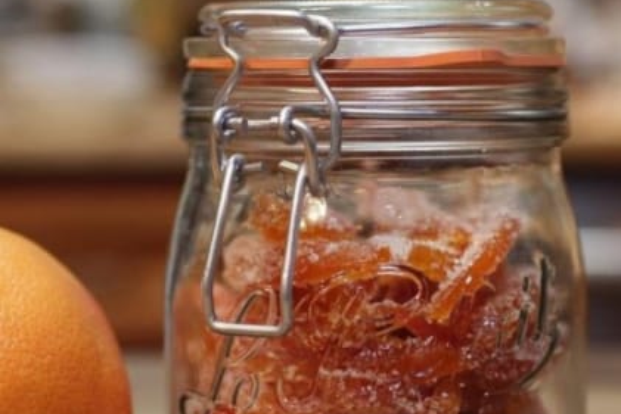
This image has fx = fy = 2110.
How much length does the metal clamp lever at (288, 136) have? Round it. 3 inches.
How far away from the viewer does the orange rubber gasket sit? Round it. 21 inches.
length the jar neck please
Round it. 4 inches.
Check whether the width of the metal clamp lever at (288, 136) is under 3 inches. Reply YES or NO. YES.
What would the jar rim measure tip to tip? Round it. 4 inches.
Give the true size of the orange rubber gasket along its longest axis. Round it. 4 inches.
